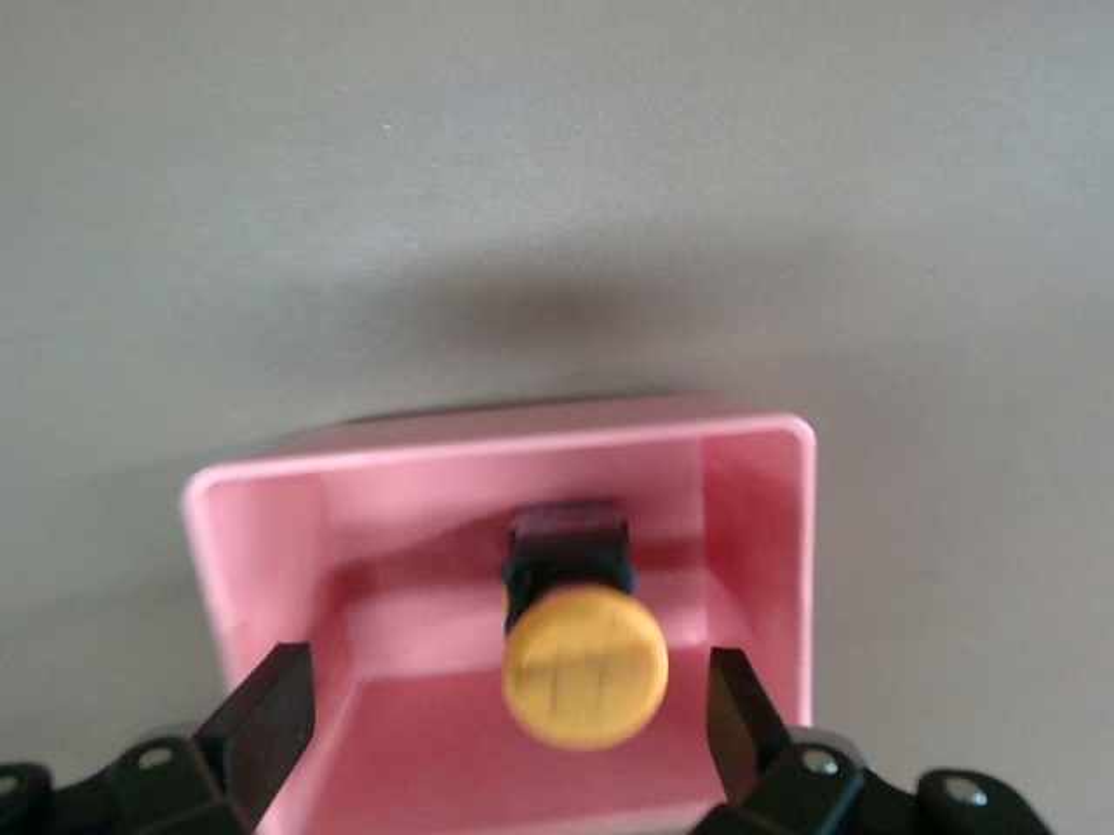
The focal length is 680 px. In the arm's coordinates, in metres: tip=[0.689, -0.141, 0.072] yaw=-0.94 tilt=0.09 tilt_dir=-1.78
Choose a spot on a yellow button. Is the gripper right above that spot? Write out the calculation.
Yellow button: pixel (585, 660)
Where the gripper would land: (517, 665)
Offset right in the picture ≈ 0.016 m
Offset up in the picture ≈ 0.006 m
Picture right, in the arm's axes = (cos(yaw), sin(yaw)) = (cos(-0.94), sin(-0.94)) = (0.590, -0.808)
Picture up, in the arm's axes = (-sin(yaw), cos(yaw)) = (0.808, 0.590)
Move = offset right * picture right + offset up * picture up = 0.016 * (0.590, -0.808) + 0.006 * (0.808, 0.590) = (0.014, -0.009) m
Target = tip + move = (0.689, -0.141) + (0.014, -0.009) = (0.703, -0.150) m
Length of the move = sqrt(0.014^2 + (-0.009)^2) = 0.017 m
Lined up (within 0.02 m)? 0.017 < 0.02, so yes
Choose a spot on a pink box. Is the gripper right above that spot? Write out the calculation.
Pink box: pixel (354, 543)
Where the gripper would land: (517, 665)
Offset right in the picture ≈ -0.055 m
Offset up in the picture ≈ 0.007 m
Picture right, in the arm's axes = (cos(yaw), sin(yaw)) = (cos(-0.94), sin(-0.94)) = (0.590, -0.808)
Picture up, in the arm's axes = (-sin(yaw), cos(yaw)) = (0.808, 0.590)
Move = offset right * picture right + offset up * picture up = -0.055 * (0.590, -0.808) + 0.007 * (0.808, 0.590) = (-0.027, 0.049) m
Target = tip + move = (0.689, -0.141) + (-0.027, 0.049) = (0.662, -0.092) m
Length of the move = sqrt((-0.027)^2 + 0.049^2) = 0.056 m
Lined up (within 0.02 m)? 0.056 >= 0.02, so no
